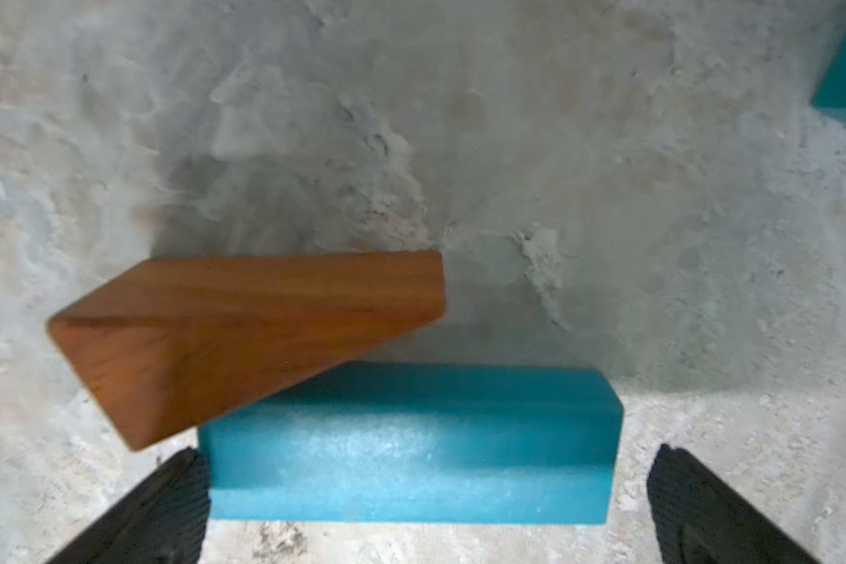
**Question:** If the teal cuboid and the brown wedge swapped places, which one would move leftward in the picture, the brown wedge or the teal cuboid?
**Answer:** The teal cuboid

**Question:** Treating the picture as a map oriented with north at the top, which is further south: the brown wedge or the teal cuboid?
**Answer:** The teal cuboid

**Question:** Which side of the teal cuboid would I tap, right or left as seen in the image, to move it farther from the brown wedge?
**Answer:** Left

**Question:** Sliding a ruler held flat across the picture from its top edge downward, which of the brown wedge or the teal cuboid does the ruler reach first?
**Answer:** The brown wedge

